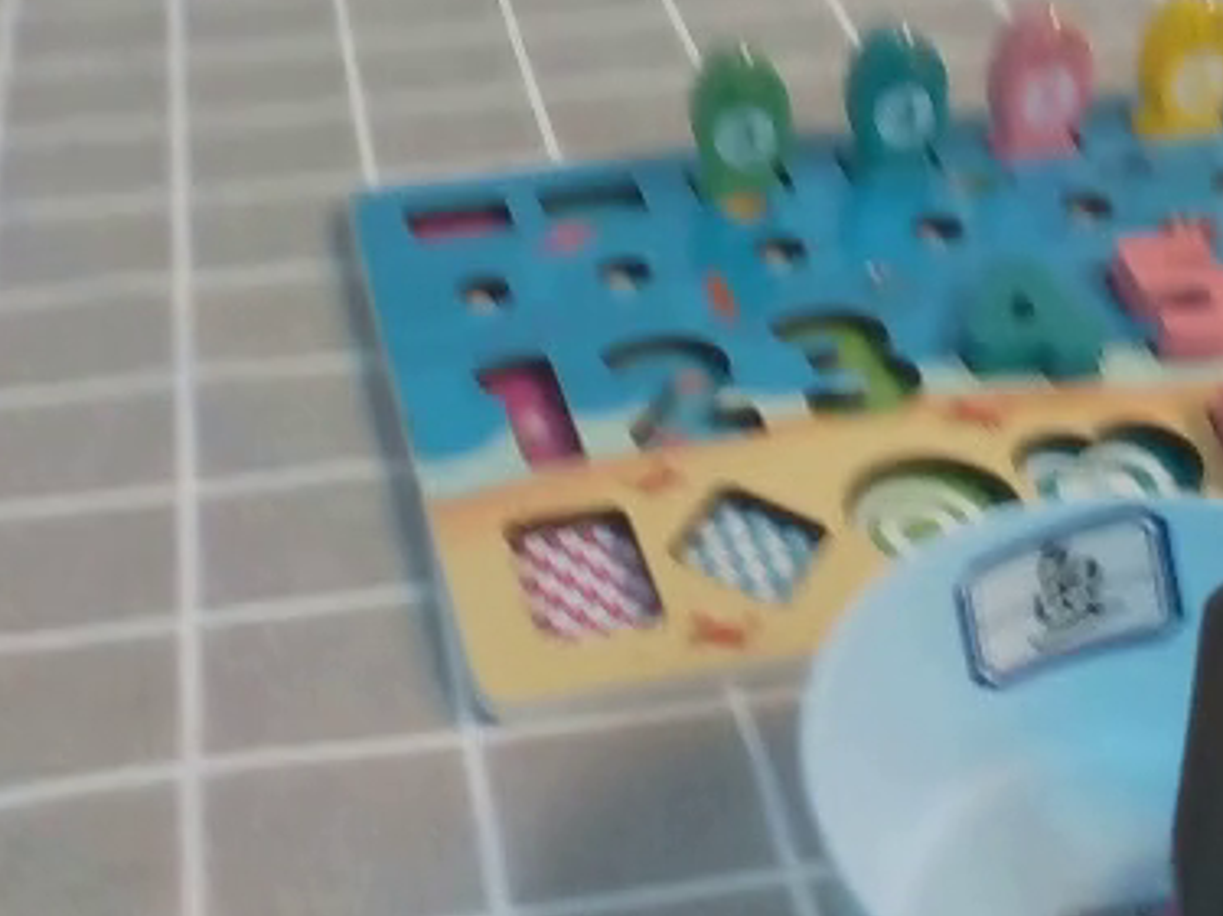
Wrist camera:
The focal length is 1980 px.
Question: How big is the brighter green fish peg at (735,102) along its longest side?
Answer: 0.040 meters

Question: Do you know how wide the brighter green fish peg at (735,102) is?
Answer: 0.024 meters

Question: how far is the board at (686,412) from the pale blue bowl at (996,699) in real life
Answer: 0.106 meters

